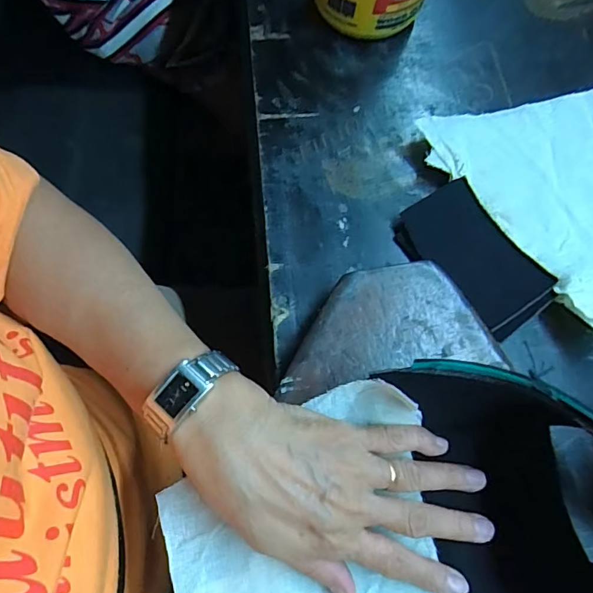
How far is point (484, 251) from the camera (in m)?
0.326
